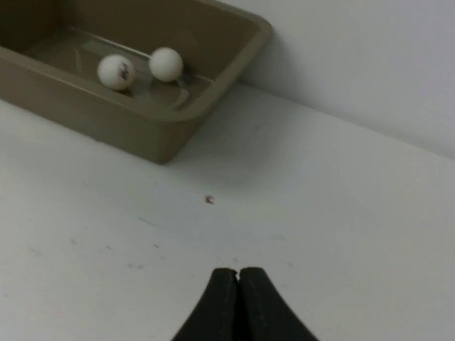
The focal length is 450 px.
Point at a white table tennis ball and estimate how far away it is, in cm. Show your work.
Pixel: (165, 62)
Edges: (160, 80), (172, 48)
Apparent size = sqrt((172 - 160)**2 + (80 - 48)**2) = 34 px
True size ~ 3.9 cm
Distance = focal length * true size / apparent size = 450 * 3.9 / 34 = 51.6 cm
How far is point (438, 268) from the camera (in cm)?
42.3
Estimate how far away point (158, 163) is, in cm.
45.1
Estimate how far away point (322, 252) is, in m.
0.416
